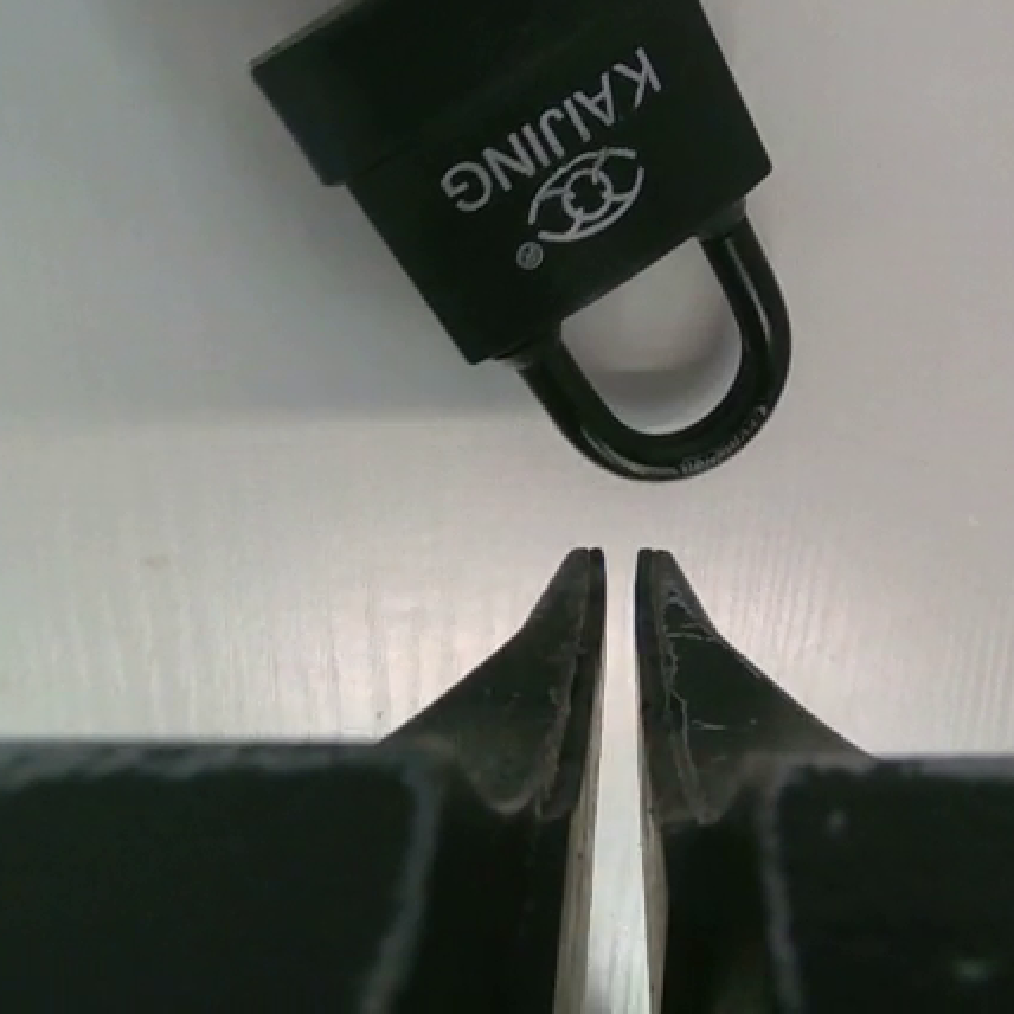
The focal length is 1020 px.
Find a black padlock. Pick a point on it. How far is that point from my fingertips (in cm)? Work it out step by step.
Where the fingertips would meet: pixel (617, 569), depth ≈ 14.9 cm
Black padlock: pixel (512, 100), depth ≈ 12.6 cm
Forward = object depth - fingertip depth = 12.6 - 14.9 = -2.3 cm
Right of the fingertips ≈ -1.3 cm
Down from the fingertips ≈ -6.1 cm
Total distance = √(forward² + right² + down²) = √((-2.3)² + (-1.3)² + (-6.1)²) = 6.6 cm
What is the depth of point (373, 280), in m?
0.156
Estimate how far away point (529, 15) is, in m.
0.123
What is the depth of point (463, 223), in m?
0.132
